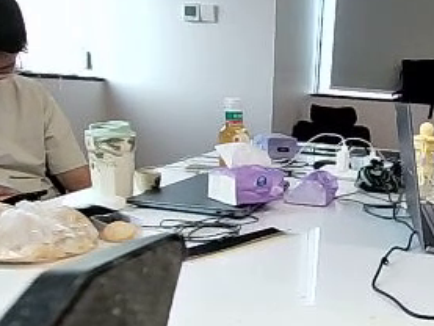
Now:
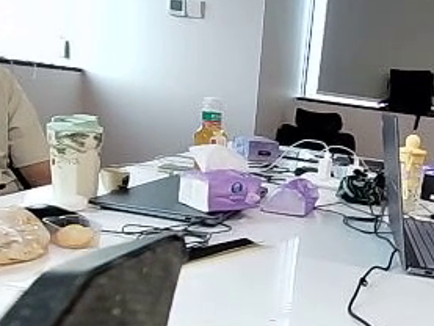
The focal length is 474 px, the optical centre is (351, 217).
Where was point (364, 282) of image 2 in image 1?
[385, 262]
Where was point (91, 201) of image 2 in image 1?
[128, 200]
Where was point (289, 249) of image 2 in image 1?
[311, 237]
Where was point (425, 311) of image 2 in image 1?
out of view
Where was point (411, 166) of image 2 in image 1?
[426, 154]
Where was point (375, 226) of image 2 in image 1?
[394, 212]
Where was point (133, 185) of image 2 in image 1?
[165, 185]
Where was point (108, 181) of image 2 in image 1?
[142, 181]
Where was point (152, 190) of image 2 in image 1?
[183, 188]
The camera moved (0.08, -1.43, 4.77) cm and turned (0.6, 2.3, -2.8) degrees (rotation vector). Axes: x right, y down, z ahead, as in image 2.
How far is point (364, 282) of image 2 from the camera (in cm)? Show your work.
Match in image 1: (385, 262)
Lens distortion: small
Without the rotation = (385, 262) rotated by (-0.6, -2.3, 2.8) degrees = (364, 268)
Shift in y = 268 - 282 = -14 px
Pixels from centre = 268 - 217 = 51 px
Depth = (focal length × move down - pixels from centre × move ahead) / shift = (474 × (-1.43) - 51 × 4.77) / (-14) = (-677.82 - 243.27) / (-14) = -921.09 / (-14) = 65.8 cm
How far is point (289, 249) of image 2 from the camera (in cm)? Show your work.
Match in image 1: (311, 237)
Lens distortion: small
Without the rotation = (311, 237) rotated by (-0.6, -2.3, 2.8) degrees = (291, 240)
Shift in y = 240 - 249 = -9 px, too small to triangulate
Depth ≈ 74.7 cm
